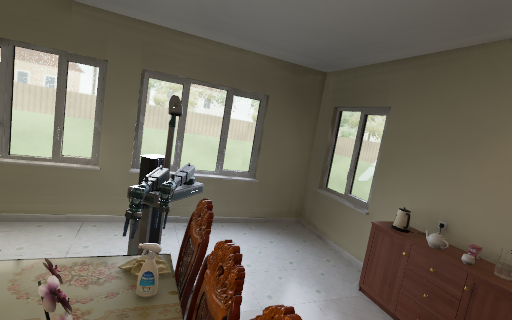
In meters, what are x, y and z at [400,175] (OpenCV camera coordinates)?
(1.740, 0.187, 3.256)

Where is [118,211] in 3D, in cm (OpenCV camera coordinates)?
(-197.2, 73.9, 387.8)

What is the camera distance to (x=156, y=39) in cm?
367.3

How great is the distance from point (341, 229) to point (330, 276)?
0.902 m

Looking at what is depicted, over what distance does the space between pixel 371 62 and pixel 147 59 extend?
3.084 m

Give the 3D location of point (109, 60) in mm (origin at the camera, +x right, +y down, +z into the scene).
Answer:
(-1901, -1291, 3510)

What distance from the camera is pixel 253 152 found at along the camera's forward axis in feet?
15.047

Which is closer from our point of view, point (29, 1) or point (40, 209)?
point (29, 1)

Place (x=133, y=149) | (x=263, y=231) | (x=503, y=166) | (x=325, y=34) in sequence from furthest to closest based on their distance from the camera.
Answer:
(x=263, y=231), (x=133, y=149), (x=325, y=34), (x=503, y=166)

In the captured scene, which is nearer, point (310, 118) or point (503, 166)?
point (503, 166)

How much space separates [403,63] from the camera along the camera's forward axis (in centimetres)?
337.2

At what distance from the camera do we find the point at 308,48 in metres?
3.606

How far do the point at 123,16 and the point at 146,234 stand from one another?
288.5 centimetres

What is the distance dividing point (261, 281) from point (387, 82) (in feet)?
9.694

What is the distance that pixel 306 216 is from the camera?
4916 mm

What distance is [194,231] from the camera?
165.5 centimetres

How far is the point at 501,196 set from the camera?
2.343 meters

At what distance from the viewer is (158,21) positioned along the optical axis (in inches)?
138.22

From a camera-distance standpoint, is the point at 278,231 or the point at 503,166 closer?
the point at 503,166

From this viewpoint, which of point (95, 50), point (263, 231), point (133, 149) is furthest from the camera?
point (263, 231)

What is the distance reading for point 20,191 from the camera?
3398 mm

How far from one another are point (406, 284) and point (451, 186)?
1072mm

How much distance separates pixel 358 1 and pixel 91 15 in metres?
3.138
